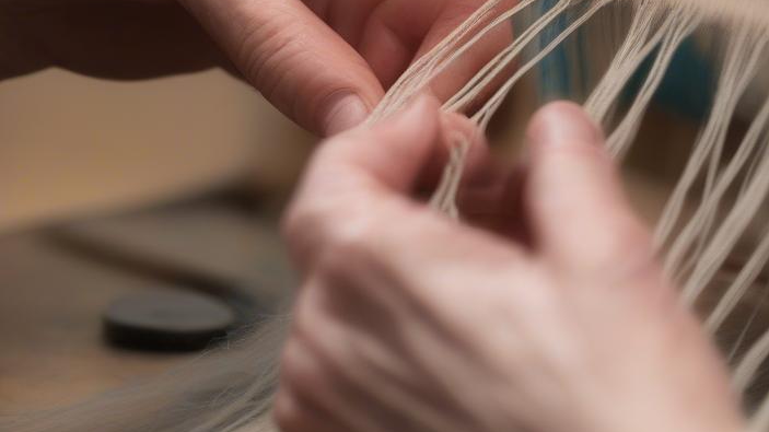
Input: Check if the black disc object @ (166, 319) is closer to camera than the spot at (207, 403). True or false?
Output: False
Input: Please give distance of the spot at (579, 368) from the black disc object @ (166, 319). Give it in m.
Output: 0.268 m
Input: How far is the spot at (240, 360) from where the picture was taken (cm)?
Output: 50.6 cm
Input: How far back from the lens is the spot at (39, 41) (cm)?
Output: 63.5 cm
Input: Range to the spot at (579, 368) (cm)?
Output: 37.4 cm
